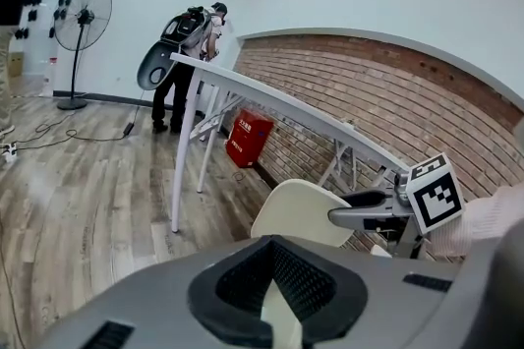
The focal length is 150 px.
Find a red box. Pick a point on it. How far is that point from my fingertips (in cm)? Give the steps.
Where the fingertips would meet: pixel (278, 226), depth ~ 11.0 cm
Red box: pixel (252, 128), depth ~ 132.4 cm
Forward = object depth - fingertip depth = 132.4 - 11.0 = 121.4 cm
Right of the fingertips ~ -15.1 cm
Down from the fingertips ~ -33.0 cm
Straight-line distance = sqrt(forward**2 + right**2 + down**2) = sqrt(121.4**2 + (-15.1)**2 + (-33.0)**2) = 126.7 cm
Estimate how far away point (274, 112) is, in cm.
139.9
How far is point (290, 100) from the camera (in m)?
0.296
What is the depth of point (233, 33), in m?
1.851
